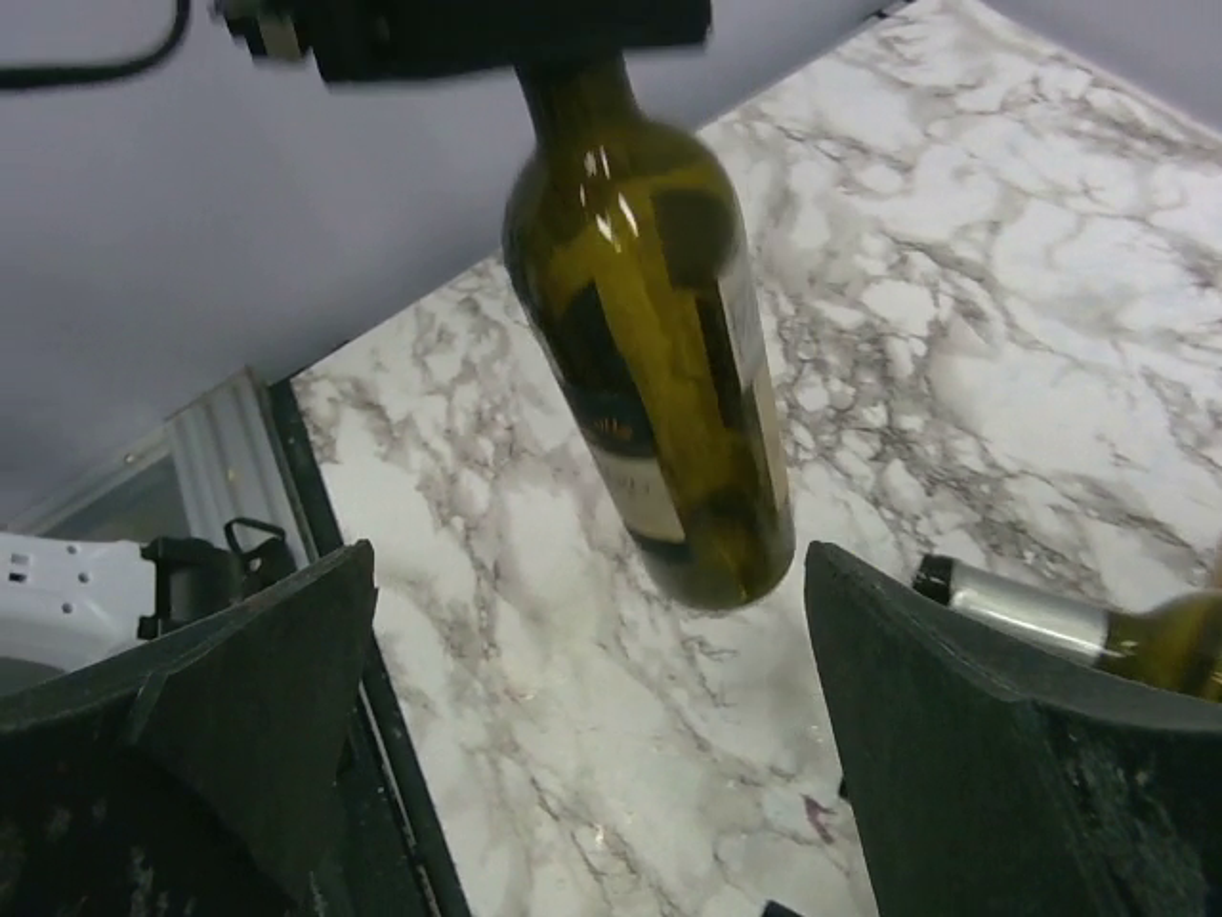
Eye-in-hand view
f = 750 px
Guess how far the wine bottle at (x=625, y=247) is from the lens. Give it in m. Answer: 0.200 m
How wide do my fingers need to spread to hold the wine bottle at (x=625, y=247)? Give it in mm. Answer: 66 mm
